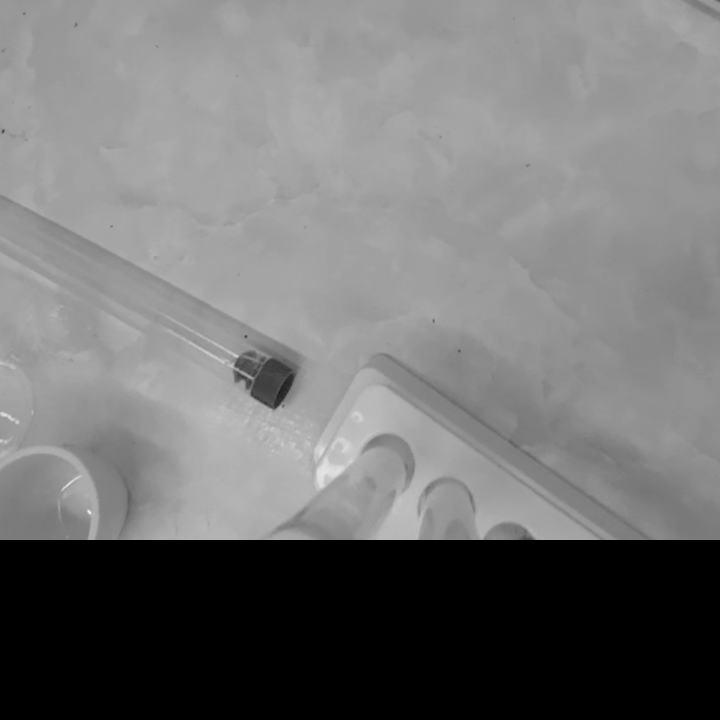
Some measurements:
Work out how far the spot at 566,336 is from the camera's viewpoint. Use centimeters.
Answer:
25.9 centimeters
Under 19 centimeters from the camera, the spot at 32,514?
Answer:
no
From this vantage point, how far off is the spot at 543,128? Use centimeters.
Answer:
27.2 centimeters
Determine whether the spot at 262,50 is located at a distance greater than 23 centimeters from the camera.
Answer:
yes
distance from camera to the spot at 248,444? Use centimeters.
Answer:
27.2 centimeters
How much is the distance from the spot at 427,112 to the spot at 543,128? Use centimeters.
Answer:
4.9 centimeters
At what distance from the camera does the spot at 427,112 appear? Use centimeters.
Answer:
28.1 centimeters
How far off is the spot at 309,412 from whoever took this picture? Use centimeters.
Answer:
27.0 centimeters
